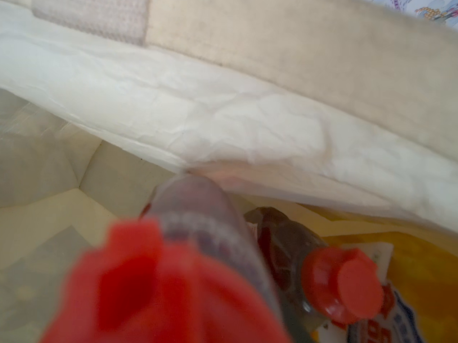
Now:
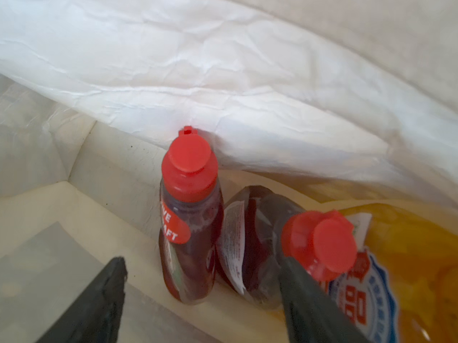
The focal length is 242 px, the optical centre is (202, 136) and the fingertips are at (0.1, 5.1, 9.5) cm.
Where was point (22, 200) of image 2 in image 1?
[35, 207]
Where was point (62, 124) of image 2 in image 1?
[73, 134]
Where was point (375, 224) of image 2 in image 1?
[398, 256]
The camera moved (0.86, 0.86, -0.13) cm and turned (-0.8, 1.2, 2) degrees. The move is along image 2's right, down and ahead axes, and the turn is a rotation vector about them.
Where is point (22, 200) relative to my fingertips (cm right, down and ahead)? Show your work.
Same point in image 1: (35, 207)
Lens distortion: small
Without the rotation = (35, 207) rotated by (0.8, -1.2, -2) degrees = (31, 210)
Shift in y = 210 - 200 = 10 px
Pixels from centre = 210 - 136 = 74 px
Depth = (focal length * move down - pixels from centre * move ahead) / shift = (242 * 0.86 - 74 * (-0.13)) / 10 = (208.12 - (-9.62)) / 10 = 217.74 / 10 = 21.8 cm
Right of the camera ~ -16.2 cm
Down from the camera ~ 5.4 cm
Offset = (right, down, depth) - fingertips = (-16.2, 5.4, 21.8) - (0.1, 5.1, 9.5) = (-16.3, 0.3, 12.3) cm
Is that point where the fingertips would close? no
